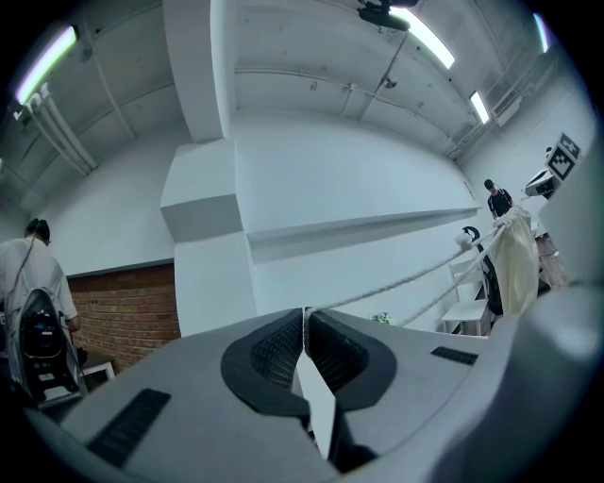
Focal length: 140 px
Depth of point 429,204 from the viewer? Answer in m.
1.31 metres
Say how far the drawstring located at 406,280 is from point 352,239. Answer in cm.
63 centimetres
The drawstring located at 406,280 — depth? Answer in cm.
105 centimetres
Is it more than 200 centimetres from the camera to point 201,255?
No
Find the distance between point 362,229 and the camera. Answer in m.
1.14 metres
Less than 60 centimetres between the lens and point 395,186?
No
